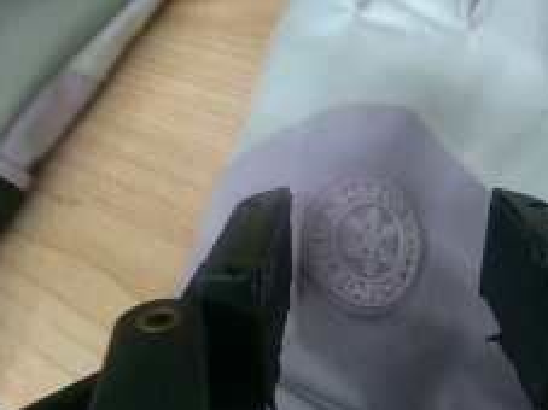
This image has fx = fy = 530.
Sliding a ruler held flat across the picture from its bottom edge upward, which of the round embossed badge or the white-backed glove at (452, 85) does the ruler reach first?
the round embossed badge
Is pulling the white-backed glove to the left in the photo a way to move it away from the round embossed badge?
no
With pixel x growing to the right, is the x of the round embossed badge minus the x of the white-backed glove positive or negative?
negative
